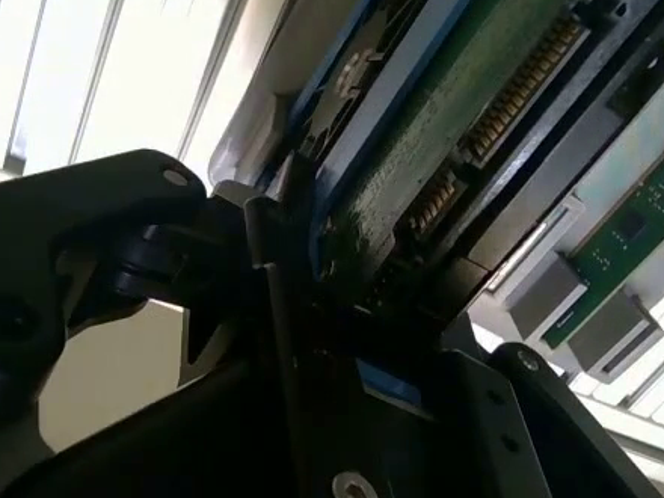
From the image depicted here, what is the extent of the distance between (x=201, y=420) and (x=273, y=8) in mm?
169

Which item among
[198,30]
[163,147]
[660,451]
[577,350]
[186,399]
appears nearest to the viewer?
[186,399]

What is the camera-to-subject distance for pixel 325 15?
0.634 ft

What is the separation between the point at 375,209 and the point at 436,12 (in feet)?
0.134

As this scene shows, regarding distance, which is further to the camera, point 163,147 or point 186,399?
point 163,147

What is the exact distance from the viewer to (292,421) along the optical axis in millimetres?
72

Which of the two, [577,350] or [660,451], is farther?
[660,451]

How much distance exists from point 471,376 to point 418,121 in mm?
47

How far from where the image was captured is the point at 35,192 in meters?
0.087

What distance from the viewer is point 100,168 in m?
0.098

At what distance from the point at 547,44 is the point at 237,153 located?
0.153 metres

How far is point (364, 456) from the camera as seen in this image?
0.073 meters

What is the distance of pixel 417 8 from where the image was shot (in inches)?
5.24

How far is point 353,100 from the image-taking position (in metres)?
0.146

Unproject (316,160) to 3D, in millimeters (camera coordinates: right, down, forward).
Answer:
(-4, -22, 149)

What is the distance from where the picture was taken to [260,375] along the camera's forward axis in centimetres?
8.4

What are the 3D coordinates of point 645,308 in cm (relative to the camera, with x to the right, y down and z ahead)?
(13.6, 2.6, 26.5)

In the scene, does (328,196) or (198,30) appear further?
(198,30)

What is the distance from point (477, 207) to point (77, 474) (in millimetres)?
71

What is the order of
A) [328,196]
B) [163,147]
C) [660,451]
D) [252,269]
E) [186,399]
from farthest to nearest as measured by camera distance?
[660,451] → [163,147] → [328,196] → [252,269] → [186,399]

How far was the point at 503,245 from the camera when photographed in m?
0.103

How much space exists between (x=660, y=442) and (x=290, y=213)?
0.996 ft

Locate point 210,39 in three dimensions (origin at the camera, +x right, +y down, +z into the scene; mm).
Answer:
(-44, -76, 213)
